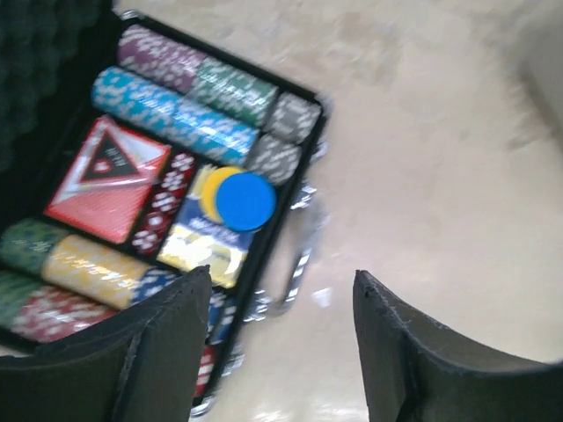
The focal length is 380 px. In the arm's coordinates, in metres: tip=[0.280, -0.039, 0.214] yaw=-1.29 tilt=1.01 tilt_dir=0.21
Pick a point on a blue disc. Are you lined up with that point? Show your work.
Blue disc: at (245, 193)
Going straight down, the gripper lands at: (266, 275)
Error right in the picture ~ -0.019 m
Error up in the picture ~ 0.068 m
Picture right, in the arm's axes = (cos(yaw), sin(yaw)) = (cos(-1.29), sin(-1.29)) = (0.277, -0.961)
Picture up, in the arm's axes = (-sin(yaw), cos(yaw)) = (0.961, 0.277)
Move = error right * picture right + error up * picture up = -0.019 * (0.277, -0.961) + 0.068 * (0.961, 0.277) = (0.060, 0.037) m
Target = tip + move = (0.280, -0.039) + (0.060, 0.037) = (0.340, -0.002) m
Distance to move = sqrt(0.060**2 + 0.037**2) = 0.070 m
Lined up (within 0.02 m)? 0.070 >= 0.02, so no
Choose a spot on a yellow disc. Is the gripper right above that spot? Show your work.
Yellow disc: at (225, 171)
Going straight down, the gripper lands at: (266, 275)
Error right in the picture ~ -0.037 m
Error up in the picture ~ 0.088 m
Picture right, in the arm's axes = (cos(yaw), sin(yaw)) = (cos(-1.29), sin(-1.29)) = (0.277, -0.961)
Picture up, in the arm's axes = (-sin(yaw), cos(yaw)) = (0.961, 0.277)
Move = error right * picture right + error up * picture up = -0.037 * (0.277, -0.961) + 0.088 * (0.961, 0.277) = (0.074, 0.060) m
Target = tip + move = (0.280, -0.039) + (0.074, 0.060) = (0.354, 0.021) m
Distance to move = sqrt(0.074**2 + 0.060**2) = 0.095 m
Lined up (within 0.02 m)? 0.095 >= 0.02, so no
